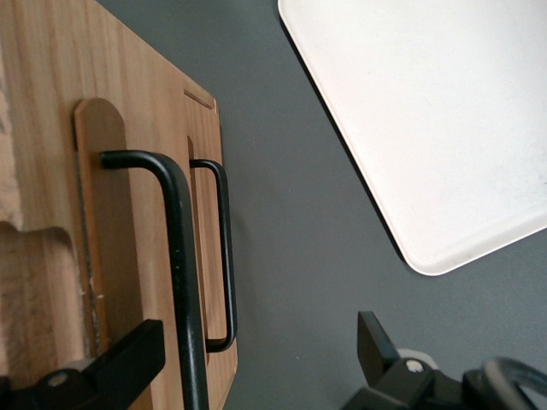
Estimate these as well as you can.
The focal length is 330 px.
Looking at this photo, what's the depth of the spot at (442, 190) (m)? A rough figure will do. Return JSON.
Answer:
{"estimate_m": 0.38}
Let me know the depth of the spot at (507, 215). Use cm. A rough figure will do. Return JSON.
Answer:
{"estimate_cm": 38}
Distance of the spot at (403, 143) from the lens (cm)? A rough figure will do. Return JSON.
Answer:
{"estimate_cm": 38}
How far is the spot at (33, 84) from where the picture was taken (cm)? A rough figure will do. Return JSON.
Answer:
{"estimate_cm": 11}
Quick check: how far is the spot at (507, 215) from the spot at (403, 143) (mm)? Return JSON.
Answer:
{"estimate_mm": 146}
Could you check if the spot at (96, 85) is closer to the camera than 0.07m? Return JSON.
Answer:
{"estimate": false}
